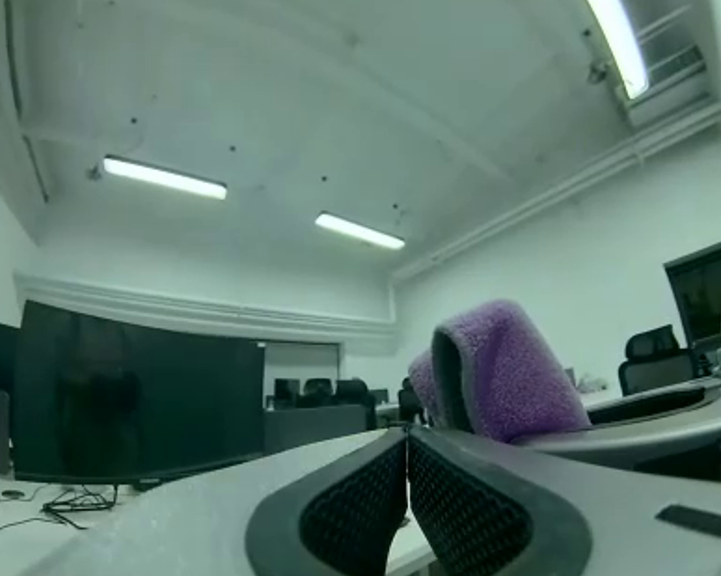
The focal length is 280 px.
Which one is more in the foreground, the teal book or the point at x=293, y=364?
no teal book in this image

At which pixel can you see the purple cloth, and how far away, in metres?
x=513, y=371, 0.09 metres

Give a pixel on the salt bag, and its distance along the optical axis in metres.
no salt bag in this image

